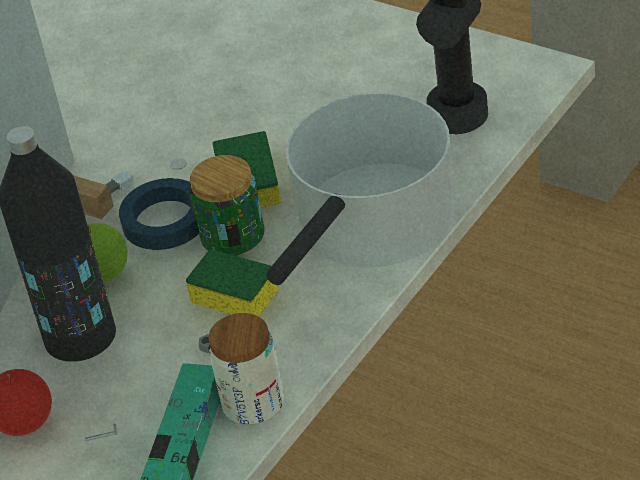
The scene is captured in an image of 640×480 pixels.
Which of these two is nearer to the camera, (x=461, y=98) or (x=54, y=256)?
(x=54, y=256)

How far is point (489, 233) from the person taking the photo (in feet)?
11.94

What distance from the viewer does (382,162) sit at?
2.37m

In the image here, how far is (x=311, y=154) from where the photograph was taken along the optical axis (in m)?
2.31

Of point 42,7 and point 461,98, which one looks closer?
point 461,98

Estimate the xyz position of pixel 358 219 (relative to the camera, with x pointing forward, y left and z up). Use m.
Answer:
(2.181, -0.046, 0.024)

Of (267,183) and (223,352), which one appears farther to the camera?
(267,183)

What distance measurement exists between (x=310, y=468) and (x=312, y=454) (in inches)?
1.28

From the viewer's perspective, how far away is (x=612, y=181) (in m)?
3.64

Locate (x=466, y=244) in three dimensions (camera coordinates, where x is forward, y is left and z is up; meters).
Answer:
(3.623, -0.289, -0.009)

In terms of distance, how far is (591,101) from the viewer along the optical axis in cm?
350.8

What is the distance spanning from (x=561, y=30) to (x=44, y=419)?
166.6cm

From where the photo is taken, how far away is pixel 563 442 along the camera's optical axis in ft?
10.55

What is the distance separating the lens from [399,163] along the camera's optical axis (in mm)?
2365

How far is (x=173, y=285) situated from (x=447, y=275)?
4.521ft

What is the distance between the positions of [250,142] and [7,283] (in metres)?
0.36

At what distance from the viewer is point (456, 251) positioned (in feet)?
11.85
